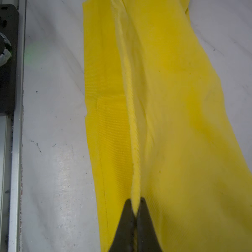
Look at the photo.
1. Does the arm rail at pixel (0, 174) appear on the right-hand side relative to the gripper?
No.
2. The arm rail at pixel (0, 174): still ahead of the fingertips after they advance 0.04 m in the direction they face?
Yes.
